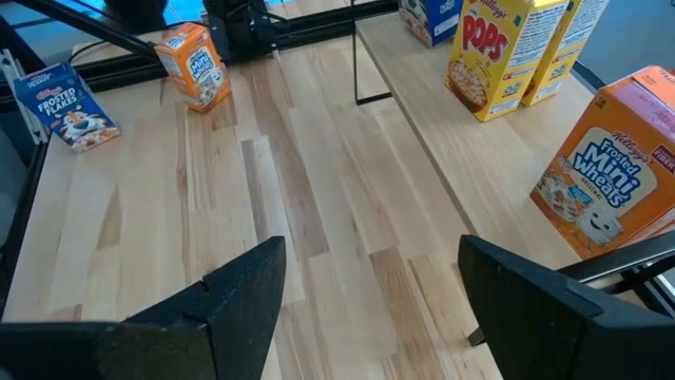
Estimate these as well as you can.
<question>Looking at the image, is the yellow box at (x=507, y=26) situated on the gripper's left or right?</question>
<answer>right</answer>
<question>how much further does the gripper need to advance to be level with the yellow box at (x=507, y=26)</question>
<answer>~8 inches</answer>
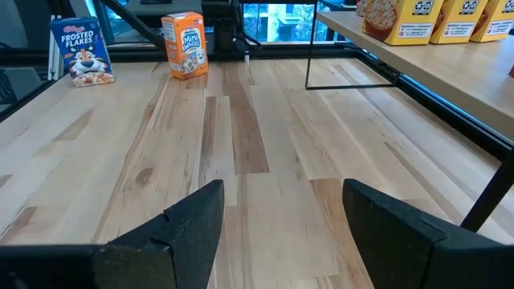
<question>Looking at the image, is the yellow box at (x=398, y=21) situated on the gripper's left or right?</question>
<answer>right</answer>
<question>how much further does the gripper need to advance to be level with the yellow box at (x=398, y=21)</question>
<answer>~7 inches</answer>
